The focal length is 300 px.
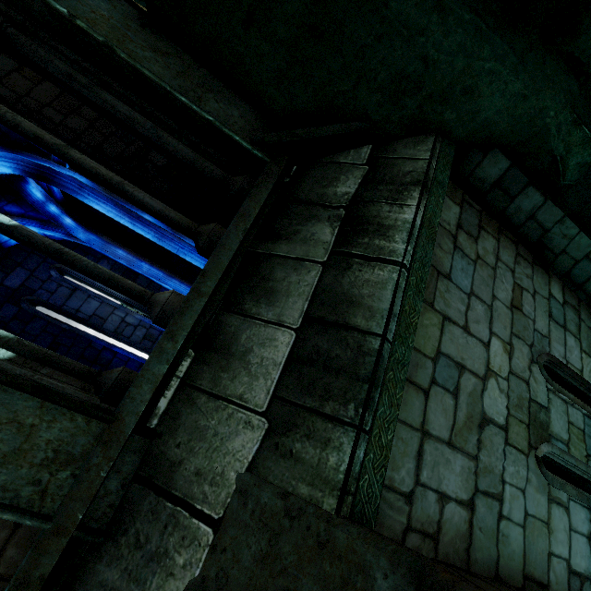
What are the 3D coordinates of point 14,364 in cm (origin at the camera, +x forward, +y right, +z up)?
(206, -196, -48)

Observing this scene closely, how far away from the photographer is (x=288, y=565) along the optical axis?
1.51 m

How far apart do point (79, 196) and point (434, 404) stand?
6.05 meters

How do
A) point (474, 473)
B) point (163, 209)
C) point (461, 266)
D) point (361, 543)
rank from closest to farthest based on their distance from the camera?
point (361, 543) < point (474, 473) < point (163, 209) < point (461, 266)

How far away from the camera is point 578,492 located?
2930 mm

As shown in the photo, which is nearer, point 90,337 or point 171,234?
point 171,234

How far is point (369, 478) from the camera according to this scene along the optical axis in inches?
69.2

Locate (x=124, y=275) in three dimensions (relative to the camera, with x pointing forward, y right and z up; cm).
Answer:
(807, -468, 54)

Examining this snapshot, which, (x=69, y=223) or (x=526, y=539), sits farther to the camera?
(x=69, y=223)

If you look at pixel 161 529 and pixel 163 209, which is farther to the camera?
pixel 163 209

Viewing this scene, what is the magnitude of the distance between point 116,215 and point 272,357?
4.68 m

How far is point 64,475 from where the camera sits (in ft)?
5.78

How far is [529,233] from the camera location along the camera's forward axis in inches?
142

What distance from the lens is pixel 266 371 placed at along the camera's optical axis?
2.07 meters

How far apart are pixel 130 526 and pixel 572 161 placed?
5.06m

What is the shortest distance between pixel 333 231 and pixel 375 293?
72 centimetres

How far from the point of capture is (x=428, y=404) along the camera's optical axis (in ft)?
7.79

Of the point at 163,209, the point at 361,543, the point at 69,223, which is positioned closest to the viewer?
the point at 361,543

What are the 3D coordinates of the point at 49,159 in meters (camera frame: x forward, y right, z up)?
(4.83, -4.02, 2.23)

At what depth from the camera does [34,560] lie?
5.27ft

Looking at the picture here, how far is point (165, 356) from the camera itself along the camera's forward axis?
213 centimetres

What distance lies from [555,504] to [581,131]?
3620 millimetres

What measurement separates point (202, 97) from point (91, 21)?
1027 millimetres
